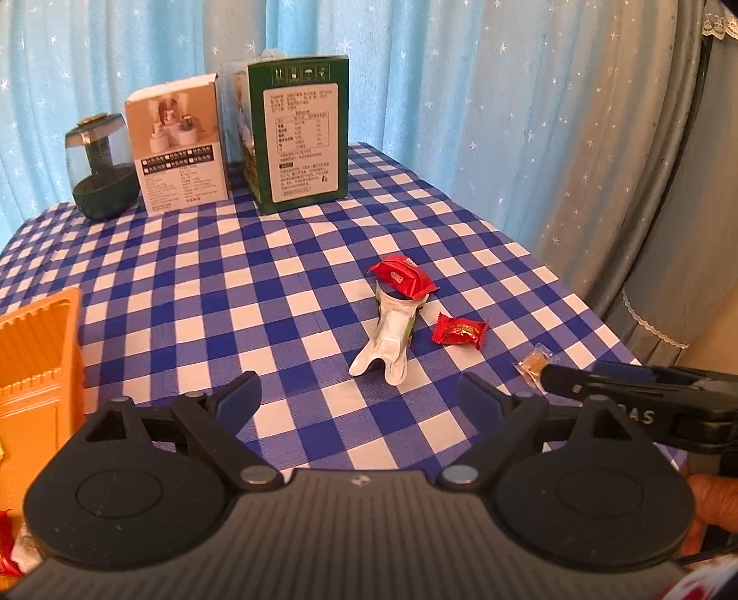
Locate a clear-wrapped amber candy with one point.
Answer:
(535, 363)

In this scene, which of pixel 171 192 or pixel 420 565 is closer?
pixel 420 565

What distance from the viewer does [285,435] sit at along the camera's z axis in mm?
228

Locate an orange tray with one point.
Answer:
(35, 360)

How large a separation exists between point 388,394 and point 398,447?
0.05 m

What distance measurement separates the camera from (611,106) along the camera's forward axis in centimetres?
71.3

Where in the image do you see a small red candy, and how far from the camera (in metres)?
(459, 331), 0.288 metres

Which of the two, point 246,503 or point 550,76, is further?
point 550,76

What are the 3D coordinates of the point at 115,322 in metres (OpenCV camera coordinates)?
(-0.251, 0.031, 0.288)

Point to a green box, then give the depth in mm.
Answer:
(300, 134), 394 mm

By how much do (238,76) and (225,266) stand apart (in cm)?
25.0

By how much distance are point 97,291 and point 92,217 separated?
208 millimetres

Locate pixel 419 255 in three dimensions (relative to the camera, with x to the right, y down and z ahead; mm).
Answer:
(68, -43, 390)

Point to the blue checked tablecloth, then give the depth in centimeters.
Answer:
(185, 286), 33.3 centimeters

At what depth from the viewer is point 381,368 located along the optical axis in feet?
0.91

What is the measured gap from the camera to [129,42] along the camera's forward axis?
0.46 meters

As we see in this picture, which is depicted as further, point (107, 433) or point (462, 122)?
point (462, 122)

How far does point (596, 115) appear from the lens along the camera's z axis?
0.75 m

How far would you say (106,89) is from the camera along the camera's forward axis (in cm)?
51.3

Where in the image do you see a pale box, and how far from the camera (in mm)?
(178, 148), 405 mm

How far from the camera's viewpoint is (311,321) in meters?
0.31

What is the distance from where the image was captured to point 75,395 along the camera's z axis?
186mm

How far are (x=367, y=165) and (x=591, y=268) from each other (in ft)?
3.06
